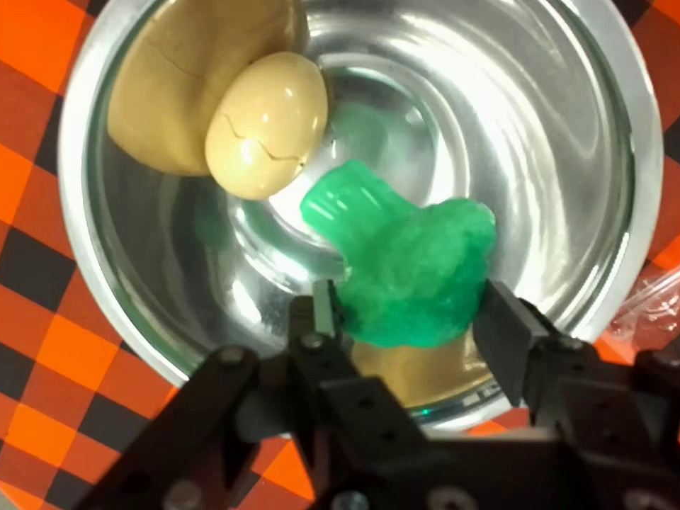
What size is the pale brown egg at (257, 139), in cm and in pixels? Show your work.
Actual span ≈ 6.1 cm
Endpoints: (225, 188), (310, 61)
Span in the image = √((310 − 225)² + (188 − 61)²) = 153 px
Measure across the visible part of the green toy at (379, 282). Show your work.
Actual span ≈ 4.8 cm
Endpoints: (360, 340), (407, 202)
Span in the image = √((407 − 360)² + (340 − 202)²) = 146 px
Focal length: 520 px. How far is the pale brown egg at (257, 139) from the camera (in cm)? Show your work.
Distance from the camera = focal length × actual span ÷ span in the image = 520 × 6.1 ÷ 153 = 20.7 cm
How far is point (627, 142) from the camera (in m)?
0.16
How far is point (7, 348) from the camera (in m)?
0.32
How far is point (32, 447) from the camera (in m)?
0.36
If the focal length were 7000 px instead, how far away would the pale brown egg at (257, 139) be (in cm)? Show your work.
Distance from the camera = focal length × actual span ÷ span in the image = 7000 × 6.1 ÷ 153 = 279.1 cm
